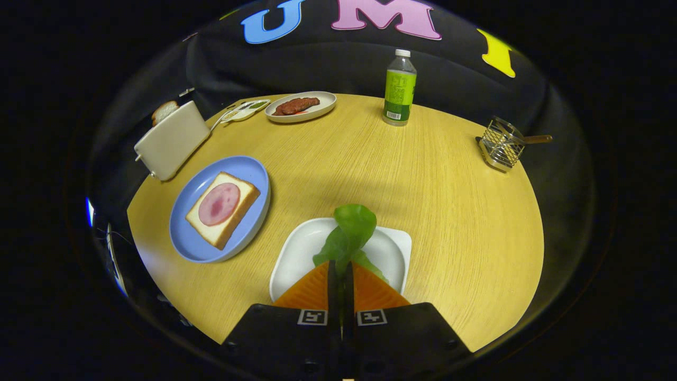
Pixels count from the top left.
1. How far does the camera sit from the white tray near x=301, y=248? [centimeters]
19.6 cm
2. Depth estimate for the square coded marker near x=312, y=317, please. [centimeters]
6.2 cm
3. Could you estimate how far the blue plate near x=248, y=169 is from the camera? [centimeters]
26.2 cm
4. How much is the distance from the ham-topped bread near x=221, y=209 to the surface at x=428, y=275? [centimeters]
28.5 cm
